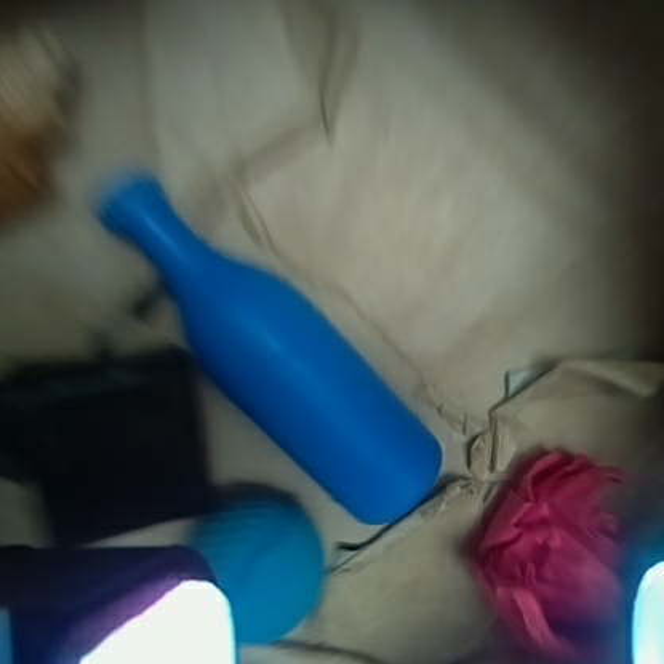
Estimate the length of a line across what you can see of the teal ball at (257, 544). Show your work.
Physical span ≈ 4.5 cm
Opposite edges: (228, 487), (297, 623)
Apparent span = √((297 − 228)² + (623 − 487)²) = 153 px
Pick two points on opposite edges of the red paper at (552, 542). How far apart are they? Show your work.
Physical span ≈ 5.6 cm
Opposite edges: (513, 634), (588, 459)
Apparent span = √((588 − 513)² + (634 − 459)²) = 190 px
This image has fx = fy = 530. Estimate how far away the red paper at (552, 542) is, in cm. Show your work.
Depth = focal length × physical span / apparent span = 530 × 5.6 / 190 = 15.6 cm
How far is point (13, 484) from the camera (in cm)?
14.3
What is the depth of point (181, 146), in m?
0.135
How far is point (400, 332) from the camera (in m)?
0.162
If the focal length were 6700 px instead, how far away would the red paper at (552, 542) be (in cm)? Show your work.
Depth = focal length × physical span / apparent span = 6700 × 5.6 / 190 = 197.5 cm
